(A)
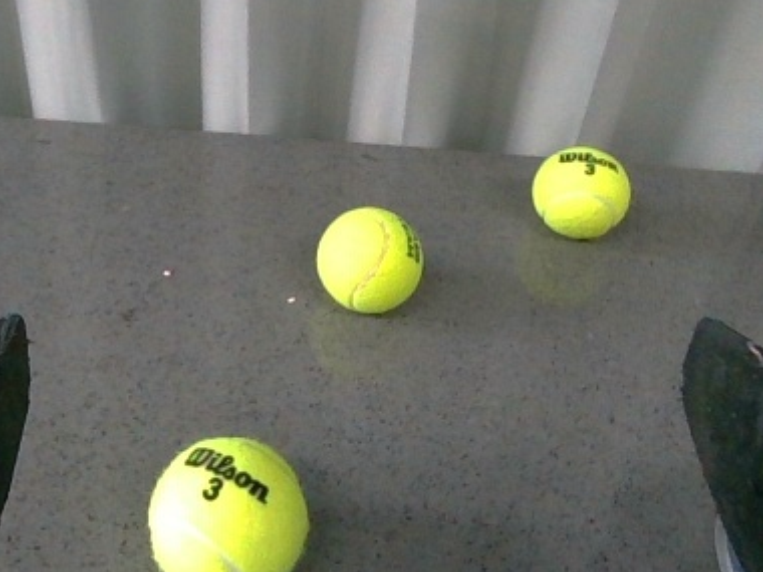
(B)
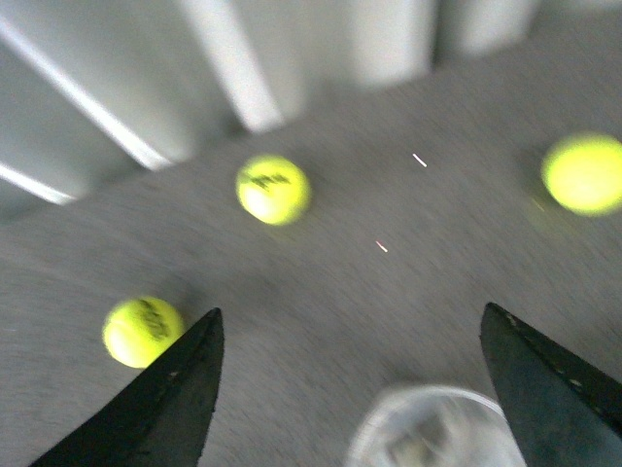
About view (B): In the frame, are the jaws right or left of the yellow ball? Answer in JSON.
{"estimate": "right"}

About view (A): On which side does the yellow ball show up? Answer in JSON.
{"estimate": "left"}

